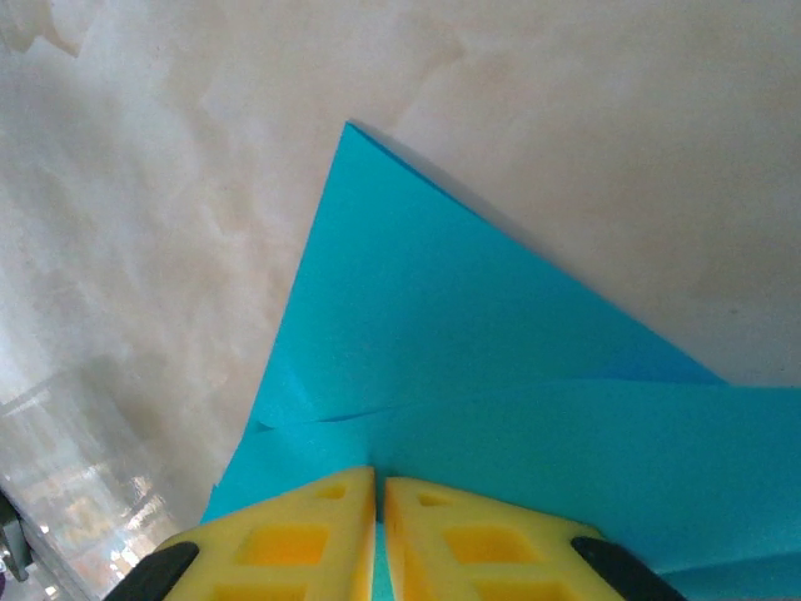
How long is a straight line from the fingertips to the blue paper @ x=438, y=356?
roughly 3.6 cm

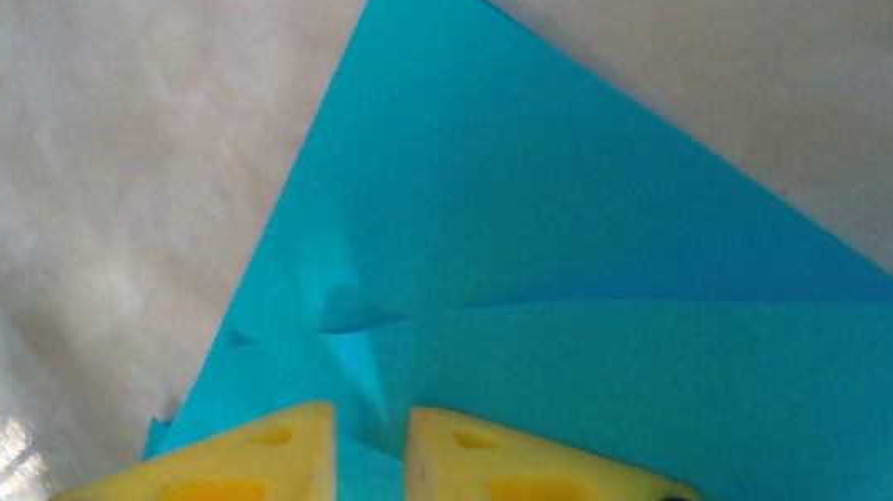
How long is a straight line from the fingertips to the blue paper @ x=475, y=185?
roughly 4.2 cm

